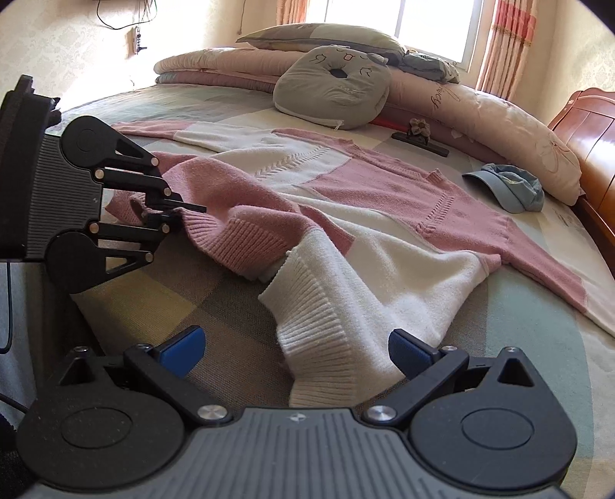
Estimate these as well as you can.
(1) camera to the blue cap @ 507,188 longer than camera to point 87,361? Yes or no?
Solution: Yes
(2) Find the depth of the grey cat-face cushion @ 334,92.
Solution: Approximately 65.2 cm.
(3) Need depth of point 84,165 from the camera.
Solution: 15.1 cm or so.
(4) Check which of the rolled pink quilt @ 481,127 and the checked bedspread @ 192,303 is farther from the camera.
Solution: The rolled pink quilt is further away.
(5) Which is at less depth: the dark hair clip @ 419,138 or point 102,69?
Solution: The dark hair clip @ 419,138 is the nearer one.
